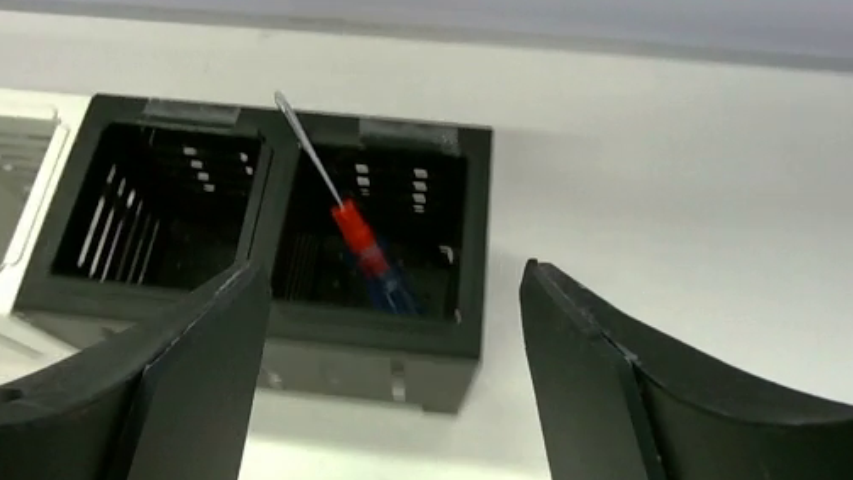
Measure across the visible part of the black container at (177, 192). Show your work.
Actual size ~ 18.7 cm
Edges: (43, 227), (484, 272)
Size in the image = sqrt((484 - 43)**2 + (272 - 227)**2) = 443 px
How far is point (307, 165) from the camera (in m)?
0.304
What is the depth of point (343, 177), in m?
0.321
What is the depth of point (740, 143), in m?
0.447
